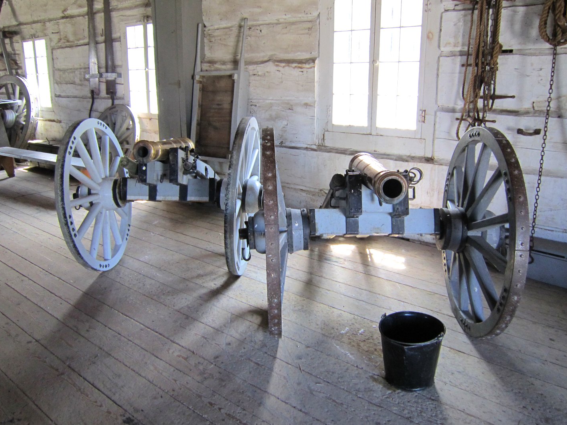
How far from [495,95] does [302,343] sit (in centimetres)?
207

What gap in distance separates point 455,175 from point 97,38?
5252 mm

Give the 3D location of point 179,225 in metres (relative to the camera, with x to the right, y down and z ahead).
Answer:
(-0.94, 0.11, 4.14)

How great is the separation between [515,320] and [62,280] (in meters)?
2.73

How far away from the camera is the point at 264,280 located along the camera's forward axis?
2.98m

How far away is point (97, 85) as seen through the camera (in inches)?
243

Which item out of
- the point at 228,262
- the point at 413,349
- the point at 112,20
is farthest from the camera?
the point at 112,20

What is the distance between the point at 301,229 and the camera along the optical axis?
2.40 metres

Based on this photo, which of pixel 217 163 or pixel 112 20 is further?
pixel 112 20

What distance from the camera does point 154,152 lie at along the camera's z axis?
9.29ft

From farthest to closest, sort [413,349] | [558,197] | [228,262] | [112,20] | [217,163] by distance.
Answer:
[112,20]
[217,163]
[558,197]
[228,262]
[413,349]

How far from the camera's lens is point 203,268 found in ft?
10.4

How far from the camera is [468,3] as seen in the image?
3.08 m

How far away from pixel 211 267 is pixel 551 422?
213 centimetres

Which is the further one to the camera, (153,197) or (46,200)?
(46,200)

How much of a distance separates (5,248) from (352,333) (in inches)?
110

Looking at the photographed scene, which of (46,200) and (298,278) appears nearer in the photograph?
(298,278)

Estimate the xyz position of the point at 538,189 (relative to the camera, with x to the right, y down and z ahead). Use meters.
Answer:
(1.60, -0.15, 2.92)

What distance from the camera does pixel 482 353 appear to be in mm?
2170

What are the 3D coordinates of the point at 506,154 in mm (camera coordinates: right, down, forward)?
(912, -236, 1907)

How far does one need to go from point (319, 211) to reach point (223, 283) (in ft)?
2.97

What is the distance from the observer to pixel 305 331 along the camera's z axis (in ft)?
7.79

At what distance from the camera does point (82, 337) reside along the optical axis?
2.34 metres
